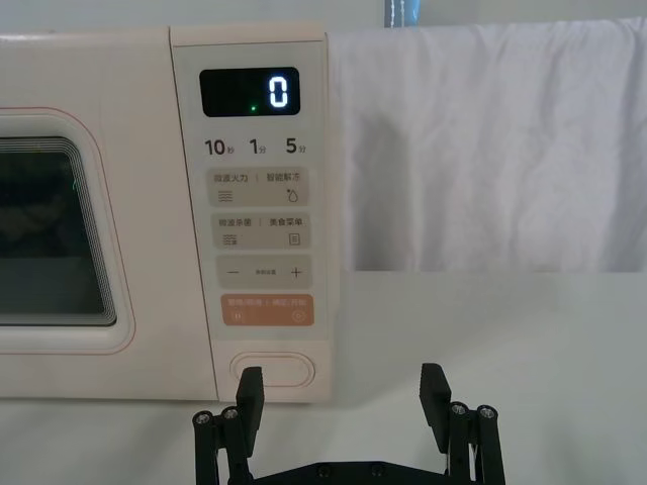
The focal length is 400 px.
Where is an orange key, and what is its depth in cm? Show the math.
Pixel: (266, 308)
Opposite edges: (221, 310), (313, 310)
Size in pixels = 313 - 221 = 92 px
Real size ≈ 5.9 cm
Depth = focal length · real size / size in pixels = 400 · 5.9 / 92 = 25.7 cm
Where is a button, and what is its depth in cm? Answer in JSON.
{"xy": [270, 368], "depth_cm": 27.1}
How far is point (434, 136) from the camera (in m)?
0.54
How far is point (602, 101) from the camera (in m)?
0.51
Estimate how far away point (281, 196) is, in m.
0.23
